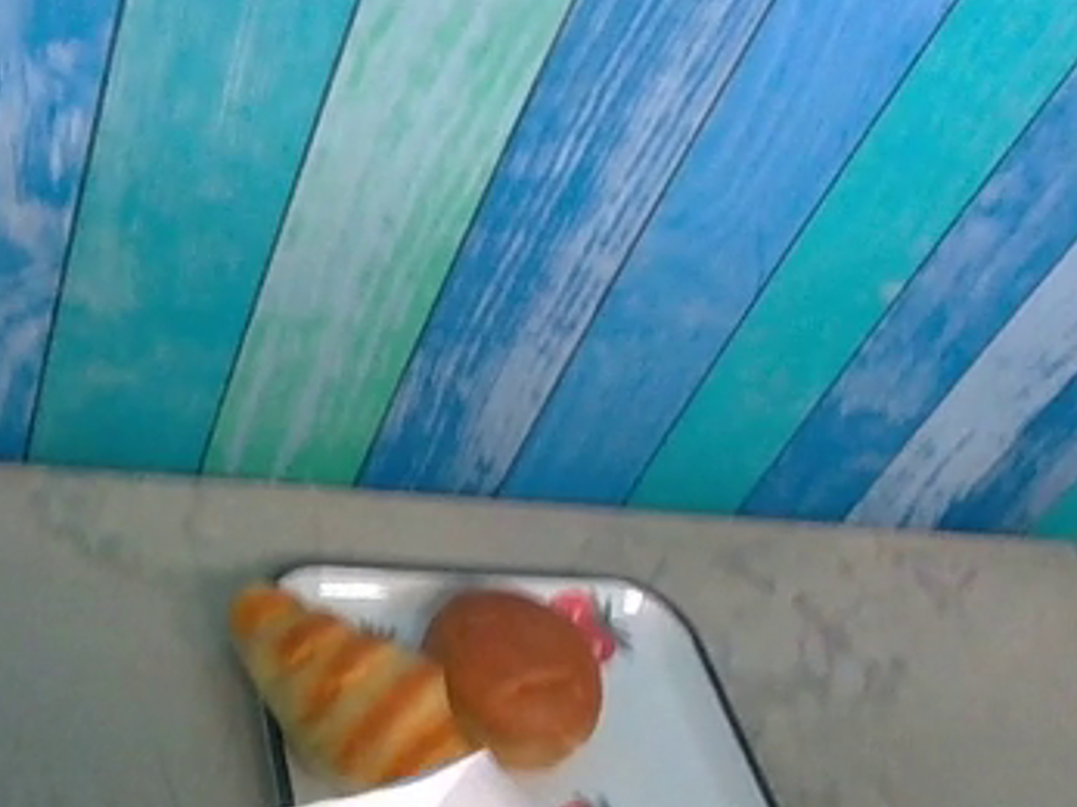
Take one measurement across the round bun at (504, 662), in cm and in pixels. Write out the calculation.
True size ≈ 9.3 cm
Edge pixels: (446, 605), (583, 741)
Size in pixels = √((583 − 446)² + (741 − 605)²) = 193 px
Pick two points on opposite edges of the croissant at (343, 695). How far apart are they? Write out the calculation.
True size ≈ 6.0 cm
Edge pixels: (312, 760), (373, 637)
Size in pixels = √((373 − 312)² + (760 − 637)²) = 137 px
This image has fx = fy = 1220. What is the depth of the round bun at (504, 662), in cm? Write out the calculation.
Depth = focal length × true size ÷ size in pixels = 1220 × 9.3 ÷ 193 = 58.8 cm
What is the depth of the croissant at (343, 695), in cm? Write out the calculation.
Depth = focal length × true size ÷ size in pixels = 1220 × 6.0 ÷ 137 = 53.4 cm
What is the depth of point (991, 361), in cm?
78.8
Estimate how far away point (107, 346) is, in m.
0.61
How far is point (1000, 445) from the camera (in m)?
0.86
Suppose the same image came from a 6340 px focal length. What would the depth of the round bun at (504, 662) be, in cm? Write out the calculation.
Depth = focal length × true size ÷ size in pixels = 6340 × 9.3 ÷ 193 = 305.5 cm
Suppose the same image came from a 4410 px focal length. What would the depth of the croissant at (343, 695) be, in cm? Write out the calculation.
Depth = focal length × true size ÷ size in pixels = 4410 × 6.0 ÷ 137 = 193.1 cm
